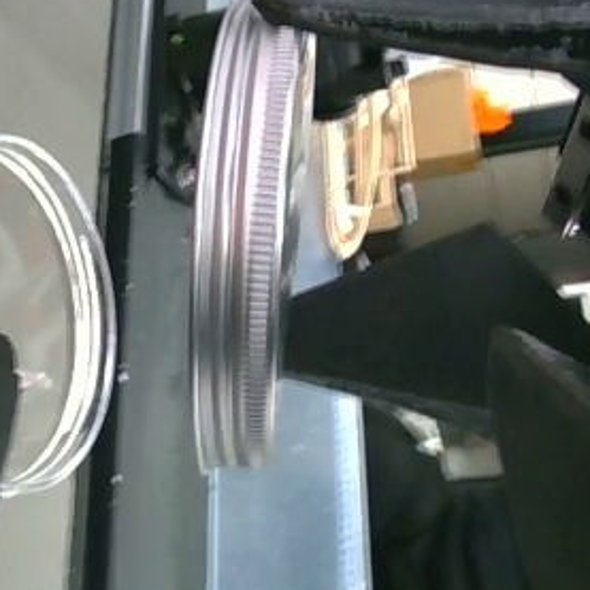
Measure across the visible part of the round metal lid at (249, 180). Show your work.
Physical size ~ 7.0 cm
Opposite edges: (218, 466), (267, 24)
Size in pixels = sqrt((267 - 218)**2 + (466 - 24)**2) = 445 px
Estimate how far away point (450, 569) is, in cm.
113.4
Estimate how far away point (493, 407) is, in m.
0.15
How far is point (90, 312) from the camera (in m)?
0.21
